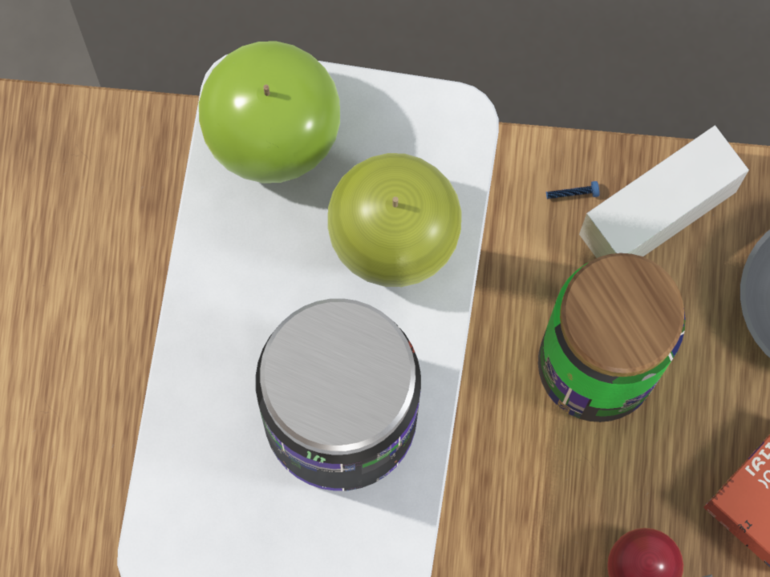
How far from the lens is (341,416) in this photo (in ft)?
3.452

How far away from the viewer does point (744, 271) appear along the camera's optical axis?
1433mm

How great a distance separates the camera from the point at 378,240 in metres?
1.130

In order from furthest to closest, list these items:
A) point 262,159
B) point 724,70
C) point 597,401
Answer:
point 724,70 → point 597,401 → point 262,159

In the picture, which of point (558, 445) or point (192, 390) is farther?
point (558, 445)

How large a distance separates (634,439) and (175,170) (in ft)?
1.031

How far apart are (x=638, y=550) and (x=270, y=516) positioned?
0.989 ft

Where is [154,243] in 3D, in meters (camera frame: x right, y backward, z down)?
(-0.136, -1.462, -0.027)

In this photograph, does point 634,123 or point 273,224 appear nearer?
point 273,224

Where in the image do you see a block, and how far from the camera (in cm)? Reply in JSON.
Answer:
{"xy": [666, 198], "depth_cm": 141.6}

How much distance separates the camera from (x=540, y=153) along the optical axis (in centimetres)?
147.5

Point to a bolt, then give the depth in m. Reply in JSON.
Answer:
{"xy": [575, 191], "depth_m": 1.464}

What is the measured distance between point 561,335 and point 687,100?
87.5 cm

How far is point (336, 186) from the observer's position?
3.796 ft

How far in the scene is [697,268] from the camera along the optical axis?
1.461m

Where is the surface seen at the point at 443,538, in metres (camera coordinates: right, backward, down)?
(0.034, -1.425, 0.144)

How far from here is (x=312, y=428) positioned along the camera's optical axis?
3.448 feet

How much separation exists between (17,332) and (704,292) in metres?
0.404

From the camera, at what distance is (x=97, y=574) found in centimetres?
142.0
